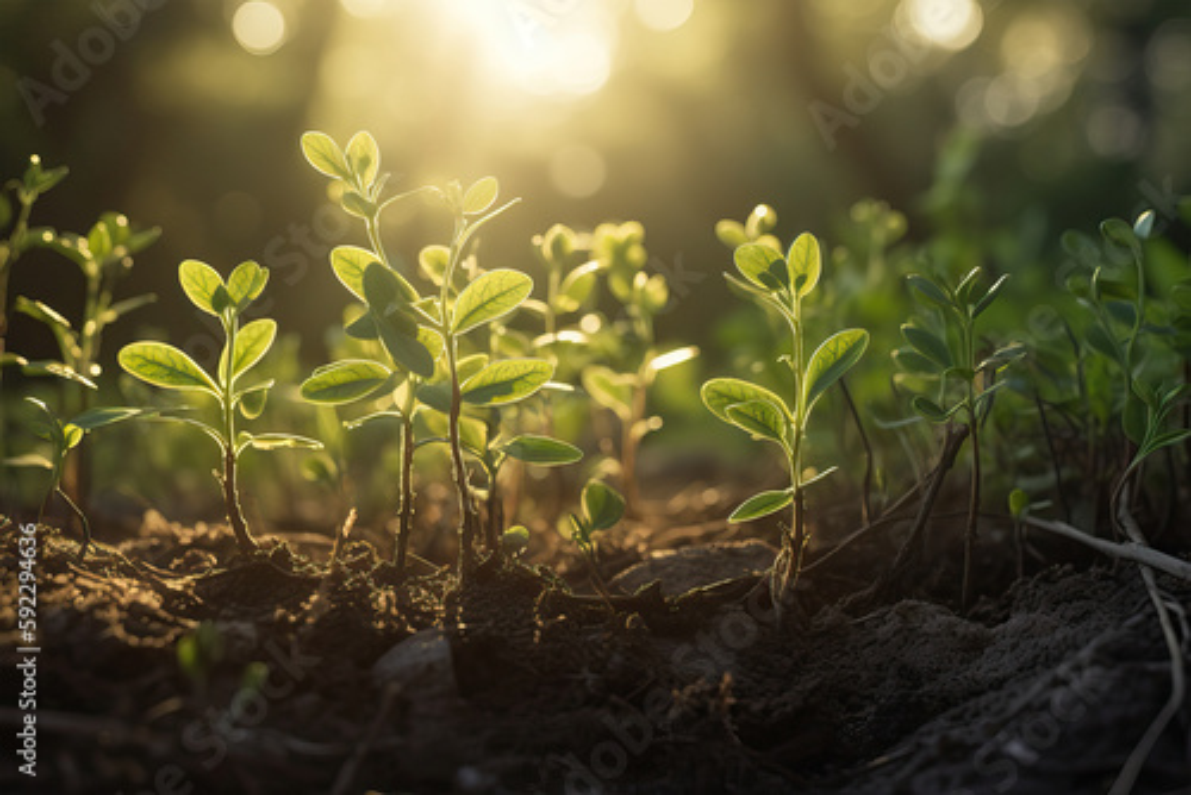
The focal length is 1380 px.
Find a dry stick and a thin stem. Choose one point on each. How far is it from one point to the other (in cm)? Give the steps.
Dry stick: at (925, 505), depth ≈ 35.6 cm
Thin stem: at (232, 446), depth ≈ 34.8 cm
Difference in the image plane ≈ 17.7 cm
Depth difference = 35.6 - 34.8 = 0.8 cm
Total distance = sqrt(difference in the image plane^2 + depth difference^2) = sqrt(17.7^2 + 0.8^2) = 17.7 cm
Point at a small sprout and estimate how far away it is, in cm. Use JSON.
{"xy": [772, 408], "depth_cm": 34.3}
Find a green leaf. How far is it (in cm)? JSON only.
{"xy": [165, 367], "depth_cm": 34.5}
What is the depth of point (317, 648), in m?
0.317
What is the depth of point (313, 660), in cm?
31.1
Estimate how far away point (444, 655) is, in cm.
31.4
